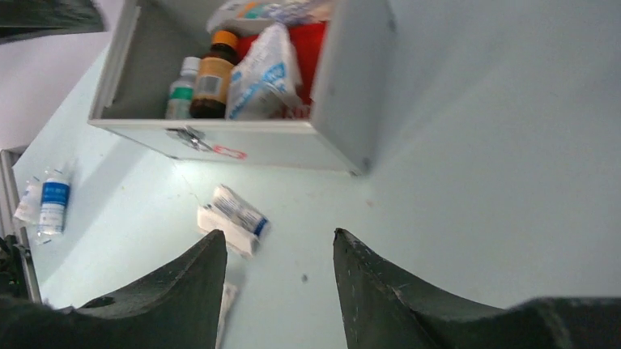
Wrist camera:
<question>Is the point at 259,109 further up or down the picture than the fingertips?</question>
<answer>Up</answer>
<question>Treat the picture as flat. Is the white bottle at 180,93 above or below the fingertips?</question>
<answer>Above</answer>
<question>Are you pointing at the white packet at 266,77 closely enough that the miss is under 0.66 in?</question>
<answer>No</answer>
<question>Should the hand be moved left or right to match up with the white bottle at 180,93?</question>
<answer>Left</answer>
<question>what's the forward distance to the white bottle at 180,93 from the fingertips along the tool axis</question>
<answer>25.6 cm</answer>
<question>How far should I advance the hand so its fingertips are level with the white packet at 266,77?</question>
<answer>18.5 cm</answer>
